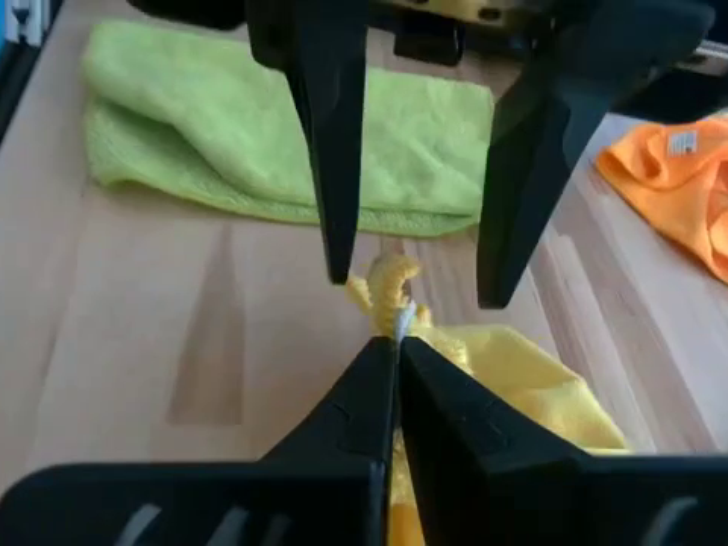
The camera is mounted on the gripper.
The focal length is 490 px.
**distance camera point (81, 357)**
20.4 cm

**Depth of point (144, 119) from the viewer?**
27.4 cm

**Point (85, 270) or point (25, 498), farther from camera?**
Point (85, 270)

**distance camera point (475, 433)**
6.5 cm

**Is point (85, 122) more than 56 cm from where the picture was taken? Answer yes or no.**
No

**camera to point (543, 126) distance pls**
11.8 cm

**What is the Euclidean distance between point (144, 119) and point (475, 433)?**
27.4 cm

